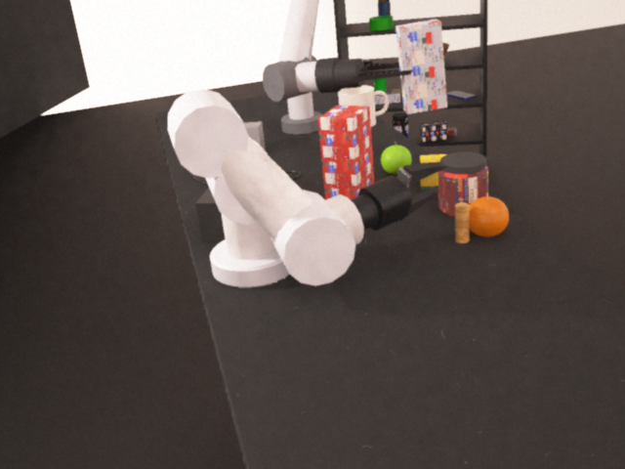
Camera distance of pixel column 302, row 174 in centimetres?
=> The depth is 152 centimeters.
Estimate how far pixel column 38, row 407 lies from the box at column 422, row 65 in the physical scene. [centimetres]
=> About 150 centimeters apart.
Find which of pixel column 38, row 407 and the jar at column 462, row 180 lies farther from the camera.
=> Pixel column 38, row 407 is the farther one.
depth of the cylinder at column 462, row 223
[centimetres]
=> I'd say 114 centimeters.
